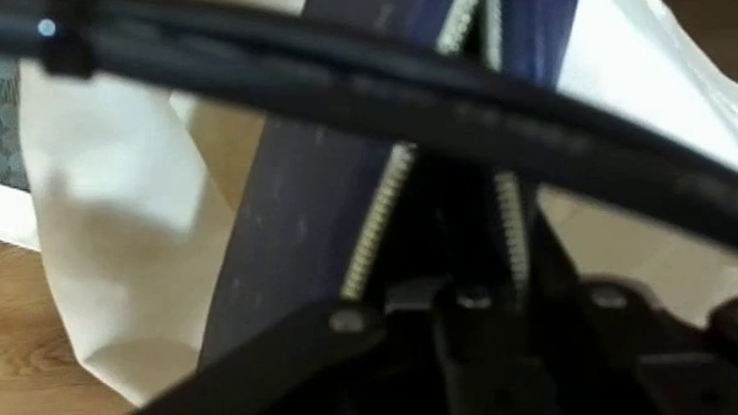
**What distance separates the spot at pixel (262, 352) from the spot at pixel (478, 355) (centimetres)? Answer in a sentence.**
That's roughly 2.7 cm.

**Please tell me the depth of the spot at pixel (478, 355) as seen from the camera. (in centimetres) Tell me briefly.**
11.0 cm, roughly.

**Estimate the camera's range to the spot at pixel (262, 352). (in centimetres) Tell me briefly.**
11.4 cm or so.

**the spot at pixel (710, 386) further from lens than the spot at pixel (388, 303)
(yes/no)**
no

